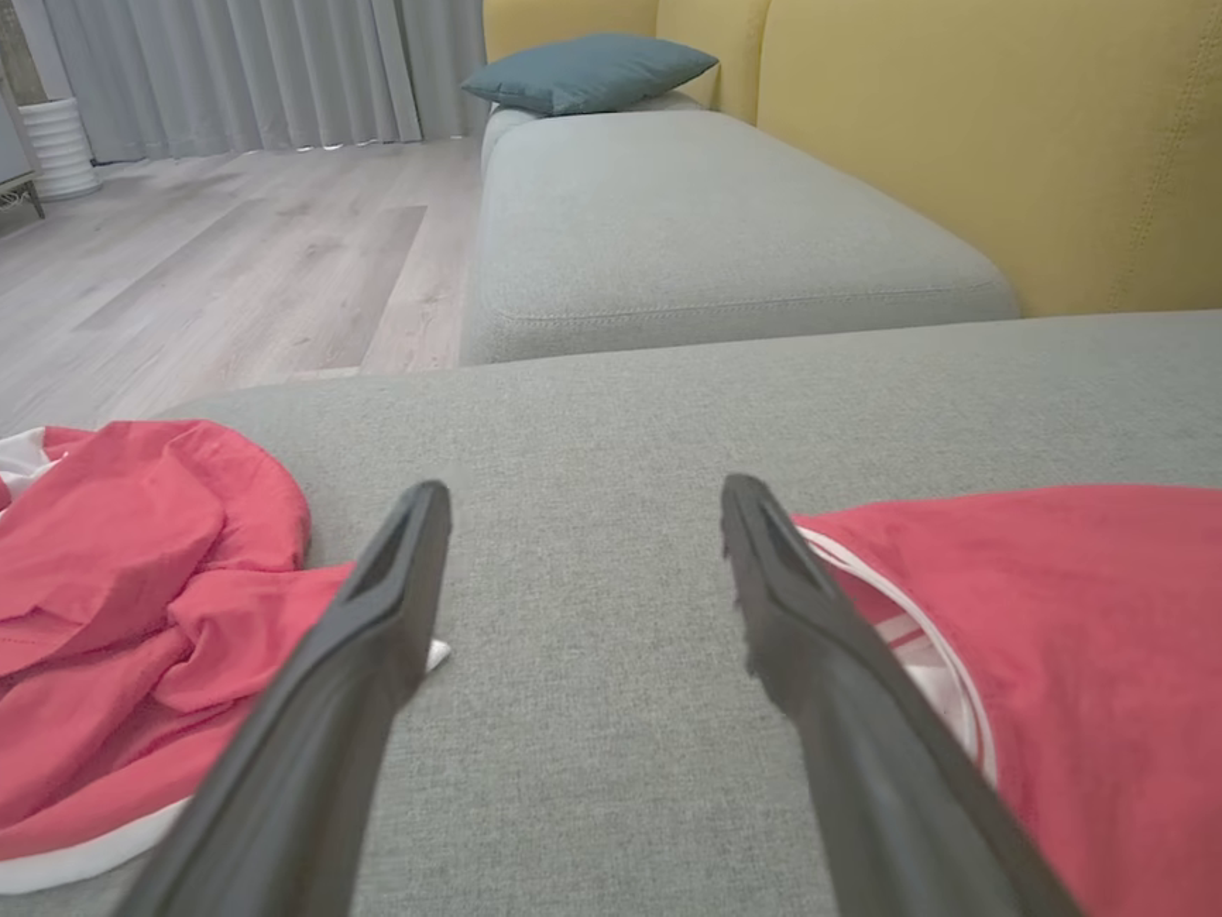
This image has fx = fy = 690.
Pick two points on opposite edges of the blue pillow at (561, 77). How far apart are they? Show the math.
Physical size: about 65.6 cm
Endpoints: (463, 90), (715, 58)
Size in pixels = sqrt((715 - 463)^2 + (90 - 58)^2) = 254 px
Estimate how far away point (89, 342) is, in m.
1.50
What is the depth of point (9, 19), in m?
2.57
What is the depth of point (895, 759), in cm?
6.2
